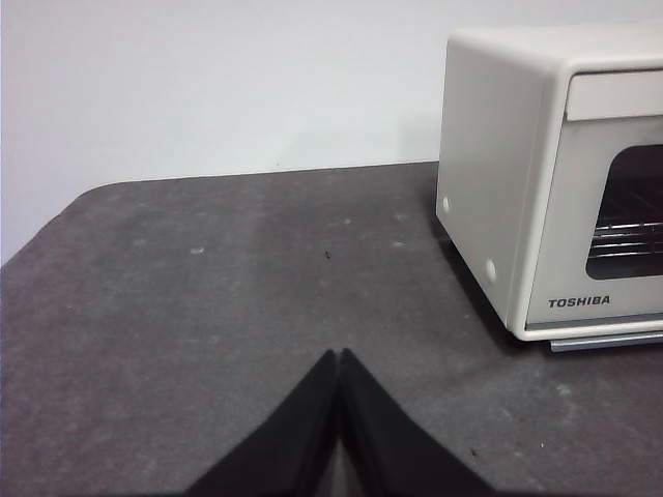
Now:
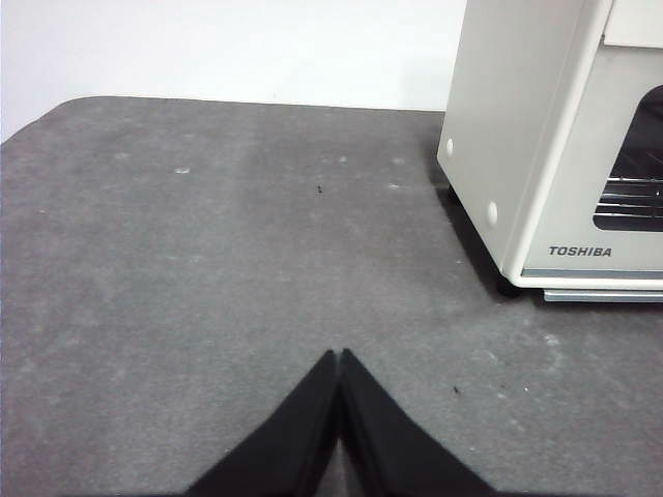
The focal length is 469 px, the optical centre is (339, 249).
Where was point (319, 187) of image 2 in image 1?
[327, 253]
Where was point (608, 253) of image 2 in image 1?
[607, 300]
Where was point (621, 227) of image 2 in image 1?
[616, 274]
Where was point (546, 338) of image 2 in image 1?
[558, 388]
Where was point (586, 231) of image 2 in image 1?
[582, 282]
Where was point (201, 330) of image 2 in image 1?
[224, 414]
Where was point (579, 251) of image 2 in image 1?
[578, 301]
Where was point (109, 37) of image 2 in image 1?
[121, 130]
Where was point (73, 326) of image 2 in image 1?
[105, 421]
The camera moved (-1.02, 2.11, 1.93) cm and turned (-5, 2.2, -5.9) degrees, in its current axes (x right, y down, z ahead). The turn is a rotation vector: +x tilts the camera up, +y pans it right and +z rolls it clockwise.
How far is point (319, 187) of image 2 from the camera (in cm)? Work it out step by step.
Match in image 1: (327, 253)
Lens distortion: small
With the camera's turn undone = (327, 253) rotated by (5, -2.2, 5.9) degrees = (311, 210)
Shift in y = 210 - 187 = 23 px
Pixels from centre = 210 - 249 = -39 px
Depth = (focal length * move down - pixels from centre * move ahead) / shift = (469 * 2.11 - (-39) * 1.93) / 23 = (989.59 - (-75.27)) / 23 = 1064.86 / 23 = 46.3 cm
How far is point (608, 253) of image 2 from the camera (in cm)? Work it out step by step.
Match in image 1: (607, 300)
Lens distortion: small
With the camera's turn undone = (607, 300) rotated by (5, -2.2, 5.9) degrees = (577, 284)
Shift in x = 577 - 608 = -31 px
Pixels from centre = 577 - 339 = 238 px
Depth = (focal length * move right - pixels from centre * move ahead) / shift = (469 * (-1.02) - 238 * 1.93) / (-31) = (-478.38 - 459.34) / (-31) = -937.72 / (-31) = 30.2 cm
